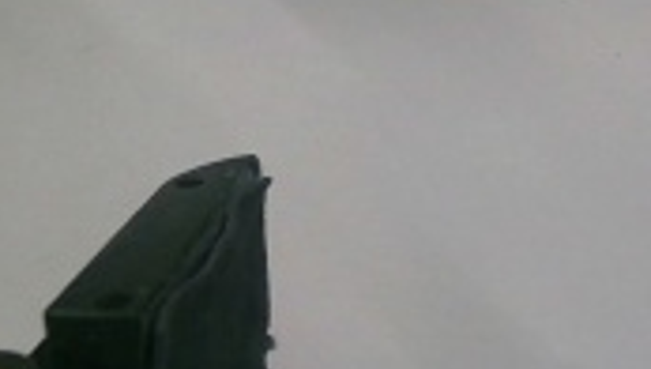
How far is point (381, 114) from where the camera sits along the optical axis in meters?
0.222

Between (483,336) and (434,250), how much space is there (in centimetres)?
2.4

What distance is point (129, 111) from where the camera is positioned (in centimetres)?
20.0

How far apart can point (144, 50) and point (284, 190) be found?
0.054 m

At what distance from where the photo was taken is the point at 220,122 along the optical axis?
205mm

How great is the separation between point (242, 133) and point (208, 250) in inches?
4.92

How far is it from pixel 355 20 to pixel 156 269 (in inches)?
7.15

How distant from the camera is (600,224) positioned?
0.699 ft

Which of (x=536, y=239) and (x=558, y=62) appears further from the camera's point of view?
(x=558, y=62)

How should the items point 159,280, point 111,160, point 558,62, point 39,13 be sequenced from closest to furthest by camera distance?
point 159,280, point 111,160, point 39,13, point 558,62

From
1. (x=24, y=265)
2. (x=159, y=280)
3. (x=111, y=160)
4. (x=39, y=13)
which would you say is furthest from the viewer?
(x=39, y=13)

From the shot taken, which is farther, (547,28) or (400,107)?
(547,28)

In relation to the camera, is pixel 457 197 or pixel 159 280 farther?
pixel 457 197

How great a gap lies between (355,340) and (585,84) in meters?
0.131

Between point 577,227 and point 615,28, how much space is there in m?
0.110

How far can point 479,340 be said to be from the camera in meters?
0.179

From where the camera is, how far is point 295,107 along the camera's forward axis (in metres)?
0.215

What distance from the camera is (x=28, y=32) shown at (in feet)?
0.687

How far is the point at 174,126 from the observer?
0.200 metres

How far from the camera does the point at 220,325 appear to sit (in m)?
0.082

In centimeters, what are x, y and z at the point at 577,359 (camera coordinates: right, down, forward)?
(5.7, 4.0, 18.1)

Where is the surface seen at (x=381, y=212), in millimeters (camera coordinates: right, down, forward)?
(14, 7, 197)

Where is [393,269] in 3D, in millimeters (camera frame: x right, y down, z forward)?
(16, 19, 187)
